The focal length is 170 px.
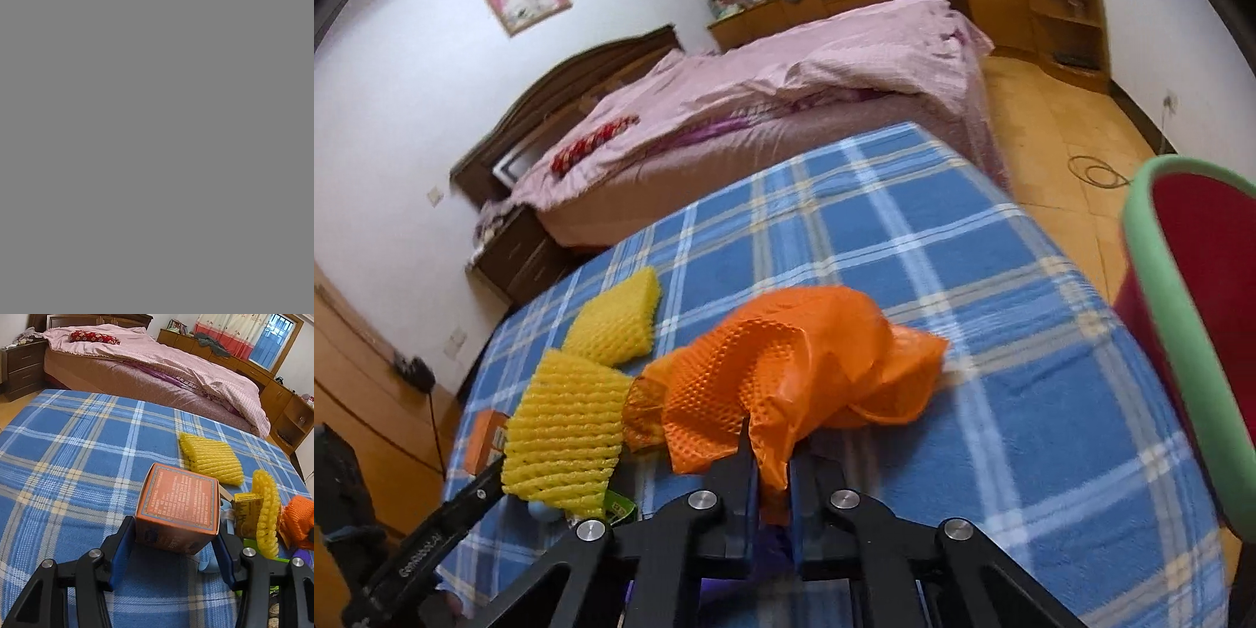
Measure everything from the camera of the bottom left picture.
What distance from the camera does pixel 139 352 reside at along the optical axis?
94.3 cm

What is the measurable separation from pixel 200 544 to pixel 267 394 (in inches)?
121.48

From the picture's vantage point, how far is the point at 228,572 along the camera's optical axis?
0.065 m

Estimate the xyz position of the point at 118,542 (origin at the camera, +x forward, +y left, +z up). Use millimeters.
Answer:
(85, 21, -38)

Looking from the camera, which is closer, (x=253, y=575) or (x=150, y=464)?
(x=253, y=575)

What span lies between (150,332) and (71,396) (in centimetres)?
323.8

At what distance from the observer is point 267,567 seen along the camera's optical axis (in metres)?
0.055

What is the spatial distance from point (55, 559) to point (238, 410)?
0.814m

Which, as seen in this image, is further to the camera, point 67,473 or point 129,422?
point 129,422

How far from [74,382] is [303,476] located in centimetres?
236.1

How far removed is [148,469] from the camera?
0.182 metres

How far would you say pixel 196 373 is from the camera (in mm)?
759

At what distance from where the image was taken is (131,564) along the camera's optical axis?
110mm

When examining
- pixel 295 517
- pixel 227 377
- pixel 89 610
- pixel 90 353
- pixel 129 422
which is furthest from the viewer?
pixel 227 377

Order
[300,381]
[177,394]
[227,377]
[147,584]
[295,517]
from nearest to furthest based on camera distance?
[147,584] < [295,517] < [177,394] < [227,377] < [300,381]

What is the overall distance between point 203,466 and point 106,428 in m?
0.129

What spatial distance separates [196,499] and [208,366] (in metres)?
1.769

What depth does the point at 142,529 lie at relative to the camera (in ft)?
0.326

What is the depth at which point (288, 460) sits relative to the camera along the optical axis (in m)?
0.335

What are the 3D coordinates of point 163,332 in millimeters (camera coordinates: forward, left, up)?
(2572, -49, 2749)

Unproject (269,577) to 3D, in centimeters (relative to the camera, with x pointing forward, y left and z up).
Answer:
(5.0, -4.6, -4.5)

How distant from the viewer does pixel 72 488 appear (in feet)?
0.458

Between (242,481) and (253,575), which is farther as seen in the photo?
(242,481)
